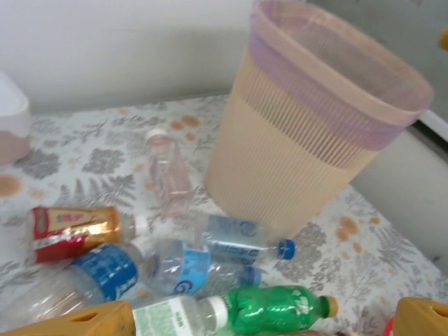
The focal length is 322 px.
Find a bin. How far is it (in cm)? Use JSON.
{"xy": [310, 155], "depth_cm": 40.6}
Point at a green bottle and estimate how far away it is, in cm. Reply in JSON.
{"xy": [277, 308], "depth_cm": 40.6}
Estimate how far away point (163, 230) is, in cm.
48.1
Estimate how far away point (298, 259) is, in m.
0.551
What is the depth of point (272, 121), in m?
0.409
